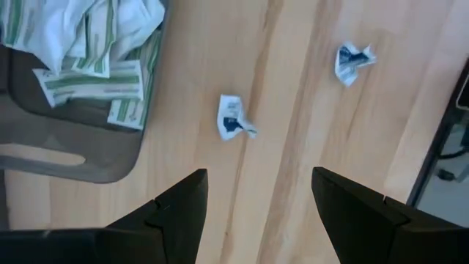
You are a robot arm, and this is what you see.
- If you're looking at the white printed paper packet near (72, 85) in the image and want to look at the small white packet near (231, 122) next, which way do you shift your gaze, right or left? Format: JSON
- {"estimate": "right"}
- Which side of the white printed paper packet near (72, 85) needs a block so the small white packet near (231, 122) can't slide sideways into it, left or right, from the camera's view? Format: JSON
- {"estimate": "right"}
